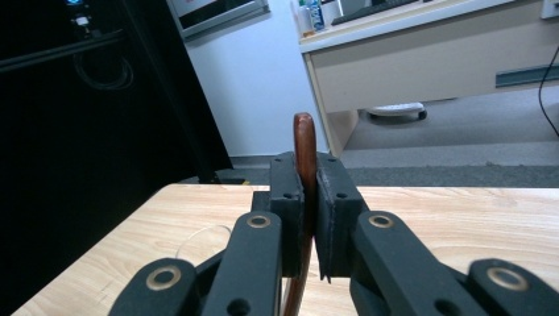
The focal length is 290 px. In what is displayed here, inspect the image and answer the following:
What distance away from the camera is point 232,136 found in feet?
6.415

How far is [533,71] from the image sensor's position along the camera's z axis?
110.3 centimetres

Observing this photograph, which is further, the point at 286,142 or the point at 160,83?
the point at 286,142

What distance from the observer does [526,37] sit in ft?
3.470

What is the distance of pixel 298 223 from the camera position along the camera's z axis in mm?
79

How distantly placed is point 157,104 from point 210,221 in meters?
1.345

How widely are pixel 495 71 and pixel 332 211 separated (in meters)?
1.430

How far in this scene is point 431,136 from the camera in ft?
5.343

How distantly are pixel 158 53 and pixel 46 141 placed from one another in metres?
0.677

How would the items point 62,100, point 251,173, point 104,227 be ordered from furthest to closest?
point 251,173, point 104,227, point 62,100

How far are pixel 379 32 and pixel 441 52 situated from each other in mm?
270

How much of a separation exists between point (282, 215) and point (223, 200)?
52.8cm

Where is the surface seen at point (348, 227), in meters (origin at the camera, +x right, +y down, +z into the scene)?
(0.019, 0.019, 0.078)

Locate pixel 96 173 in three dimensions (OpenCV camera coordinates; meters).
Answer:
(-0.904, 0.077, 1.415)

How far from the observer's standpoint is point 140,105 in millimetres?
1590

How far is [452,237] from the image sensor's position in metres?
0.345

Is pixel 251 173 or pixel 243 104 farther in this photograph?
pixel 251 173

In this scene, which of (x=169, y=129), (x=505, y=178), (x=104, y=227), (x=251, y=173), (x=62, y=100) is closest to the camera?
(x=505, y=178)

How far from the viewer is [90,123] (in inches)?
54.46

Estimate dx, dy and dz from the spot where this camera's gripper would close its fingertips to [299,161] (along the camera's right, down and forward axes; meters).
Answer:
(-0.002, -0.005, -0.019)

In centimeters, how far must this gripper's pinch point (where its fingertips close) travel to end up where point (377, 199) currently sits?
37.0

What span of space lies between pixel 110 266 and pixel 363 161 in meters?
1.383

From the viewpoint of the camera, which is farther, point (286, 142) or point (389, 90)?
point (286, 142)

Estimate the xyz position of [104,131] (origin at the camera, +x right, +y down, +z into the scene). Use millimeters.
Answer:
(-880, -136, 1442)

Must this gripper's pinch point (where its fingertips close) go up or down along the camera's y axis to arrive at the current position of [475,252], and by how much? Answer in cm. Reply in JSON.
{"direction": "down", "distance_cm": 10.0}

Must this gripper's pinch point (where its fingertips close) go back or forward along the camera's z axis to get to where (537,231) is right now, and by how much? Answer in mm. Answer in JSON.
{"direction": "forward", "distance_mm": 207}

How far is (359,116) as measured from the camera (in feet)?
7.065
